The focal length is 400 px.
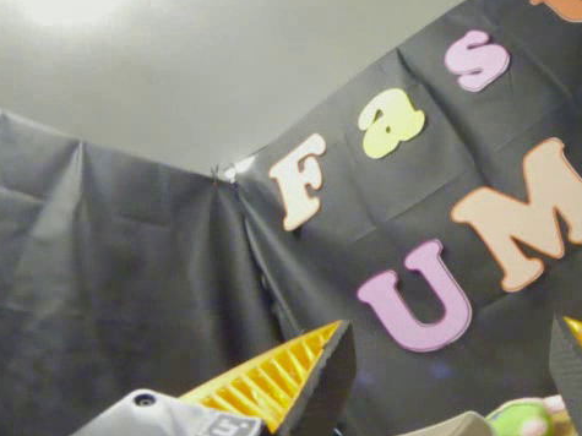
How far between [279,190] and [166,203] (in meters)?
0.434

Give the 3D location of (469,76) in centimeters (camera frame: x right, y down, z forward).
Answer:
(50.6, -48.2, 102.7)

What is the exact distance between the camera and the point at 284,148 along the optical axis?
4.874 ft

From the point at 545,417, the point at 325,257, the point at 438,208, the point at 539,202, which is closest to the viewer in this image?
the point at 545,417

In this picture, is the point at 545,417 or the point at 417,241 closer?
the point at 545,417

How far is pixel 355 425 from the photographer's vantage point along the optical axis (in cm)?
103.9

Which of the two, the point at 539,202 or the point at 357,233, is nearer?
the point at 539,202

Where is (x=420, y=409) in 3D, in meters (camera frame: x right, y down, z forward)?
(0.286, 0.602, 0.935)

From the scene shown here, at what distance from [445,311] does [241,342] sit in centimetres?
62.5

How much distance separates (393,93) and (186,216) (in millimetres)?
876

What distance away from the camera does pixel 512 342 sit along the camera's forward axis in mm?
816

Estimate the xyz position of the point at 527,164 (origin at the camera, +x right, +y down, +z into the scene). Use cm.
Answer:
(58.1, -14.7, 86.2)

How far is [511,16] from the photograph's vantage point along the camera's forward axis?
967mm

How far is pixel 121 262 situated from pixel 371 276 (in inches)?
30.79

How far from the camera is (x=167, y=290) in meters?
1.211

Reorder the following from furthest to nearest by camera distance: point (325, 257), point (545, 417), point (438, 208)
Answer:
1. point (325, 257)
2. point (438, 208)
3. point (545, 417)

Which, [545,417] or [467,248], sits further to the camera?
[467,248]

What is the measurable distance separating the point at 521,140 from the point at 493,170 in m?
0.121

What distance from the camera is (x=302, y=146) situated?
142.7 centimetres

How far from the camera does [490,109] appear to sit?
96.4cm

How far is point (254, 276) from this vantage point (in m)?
1.358

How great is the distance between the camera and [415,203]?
3.492 ft

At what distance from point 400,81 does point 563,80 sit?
52.9 centimetres
